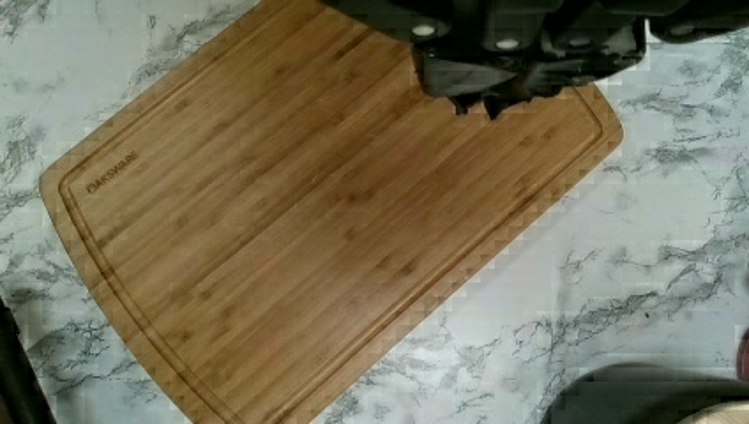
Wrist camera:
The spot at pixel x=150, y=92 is 0.0 cm above the counter.
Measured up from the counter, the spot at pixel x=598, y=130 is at 1.5 cm.
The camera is 44.4 cm above the counter.
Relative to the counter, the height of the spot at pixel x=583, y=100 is 1.5 cm.
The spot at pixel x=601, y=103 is 1.6 cm above the counter.
